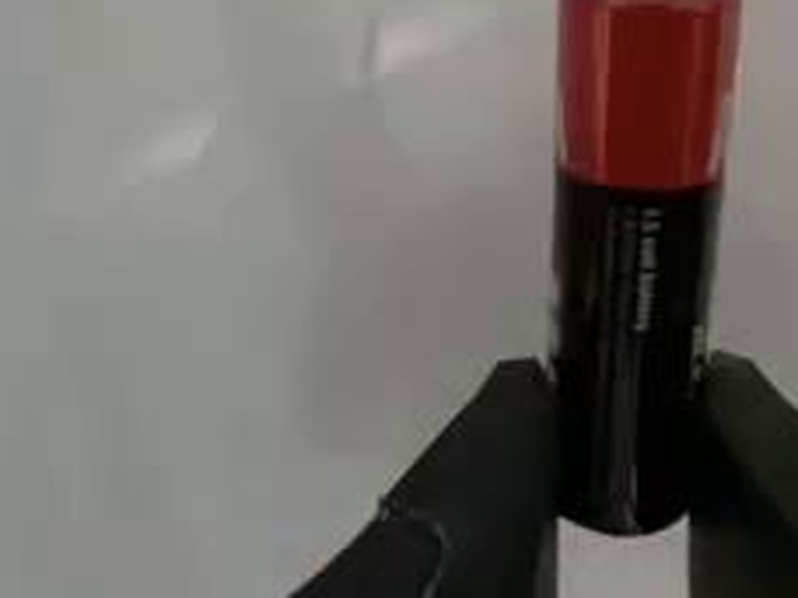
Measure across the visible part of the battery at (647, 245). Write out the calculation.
Real size ≈ 1.3 cm
Endpoints: (554, 239), (715, 251)
Apparent size = √((715 - 554)² + (251 - 239)²) = 161 px
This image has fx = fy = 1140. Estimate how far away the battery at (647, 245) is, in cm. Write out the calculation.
Distance from the camera = focal length × real size / apparent size = 1140 × 1.3 / 161 = 9.2 cm
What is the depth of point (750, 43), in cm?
16.6
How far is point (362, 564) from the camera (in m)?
0.06
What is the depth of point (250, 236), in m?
0.18
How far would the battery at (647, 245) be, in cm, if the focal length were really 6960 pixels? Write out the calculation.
Distance from the camera = focal length × real size / apparent size = 6960 × 1.3 / 161 = 56.2 cm
